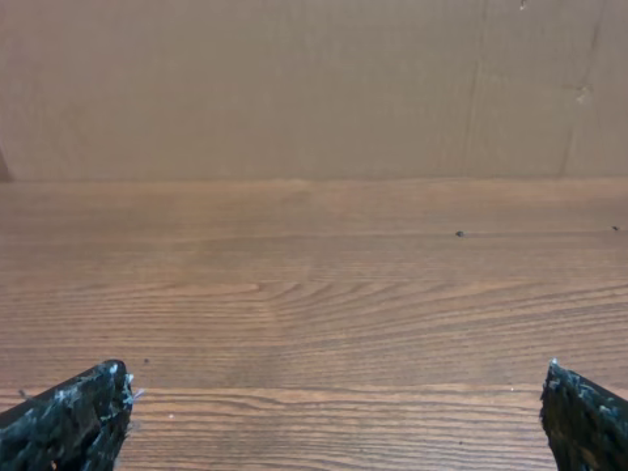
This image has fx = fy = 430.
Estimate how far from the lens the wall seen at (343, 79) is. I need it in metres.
0.562
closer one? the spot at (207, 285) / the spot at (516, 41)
spot at (207, 285)
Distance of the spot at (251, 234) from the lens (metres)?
0.498
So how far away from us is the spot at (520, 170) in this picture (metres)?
0.601
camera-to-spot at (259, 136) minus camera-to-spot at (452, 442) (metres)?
0.350
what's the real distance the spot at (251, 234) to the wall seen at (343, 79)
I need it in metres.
0.242
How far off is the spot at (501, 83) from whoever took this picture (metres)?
0.546
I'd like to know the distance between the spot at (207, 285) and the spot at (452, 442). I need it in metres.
0.259
